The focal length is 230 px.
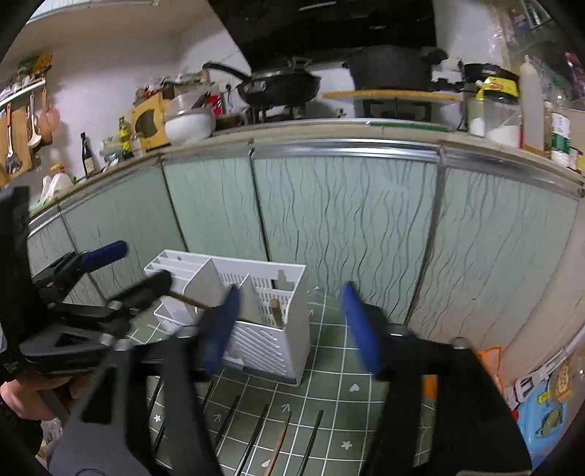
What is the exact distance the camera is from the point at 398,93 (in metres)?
0.456

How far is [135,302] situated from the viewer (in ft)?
0.357

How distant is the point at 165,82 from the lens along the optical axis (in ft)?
2.534

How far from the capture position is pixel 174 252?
0.327 m

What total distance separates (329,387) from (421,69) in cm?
79.7

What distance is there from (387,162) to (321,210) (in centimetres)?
19.6

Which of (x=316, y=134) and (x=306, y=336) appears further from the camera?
(x=316, y=134)

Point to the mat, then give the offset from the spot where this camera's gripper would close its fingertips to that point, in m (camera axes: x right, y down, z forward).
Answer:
[329,385], offset (0.060, 0.199, 0.161)

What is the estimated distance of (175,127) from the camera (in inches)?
24.42

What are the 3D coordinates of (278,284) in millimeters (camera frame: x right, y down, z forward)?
(-16, 67, 293)

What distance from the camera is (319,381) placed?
29.8 centimetres

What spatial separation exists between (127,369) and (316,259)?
57.9 cm

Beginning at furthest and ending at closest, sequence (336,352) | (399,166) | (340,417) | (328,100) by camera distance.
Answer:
(328,100) > (399,166) > (336,352) > (340,417)

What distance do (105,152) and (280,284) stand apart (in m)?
1.263

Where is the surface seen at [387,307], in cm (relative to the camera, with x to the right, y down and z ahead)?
(27.7, 20.9, 57.7)

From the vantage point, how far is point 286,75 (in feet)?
1.971

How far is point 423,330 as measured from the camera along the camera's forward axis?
533 millimetres

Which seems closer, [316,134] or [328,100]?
[316,134]
